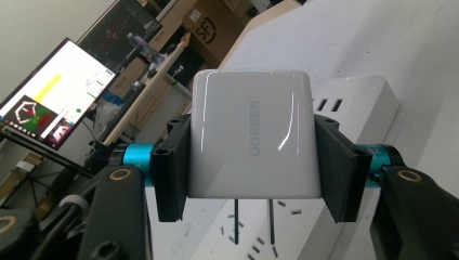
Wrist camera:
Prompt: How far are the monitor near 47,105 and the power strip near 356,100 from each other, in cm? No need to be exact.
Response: Close to 169cm.

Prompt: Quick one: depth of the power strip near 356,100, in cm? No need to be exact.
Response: 17cm or so.

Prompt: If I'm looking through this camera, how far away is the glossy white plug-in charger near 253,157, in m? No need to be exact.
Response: It's 0.07m away.

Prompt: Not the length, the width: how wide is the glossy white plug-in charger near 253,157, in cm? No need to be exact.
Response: 4cm, roughly.

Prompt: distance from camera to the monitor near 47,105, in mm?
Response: About 1380mm from the camera.

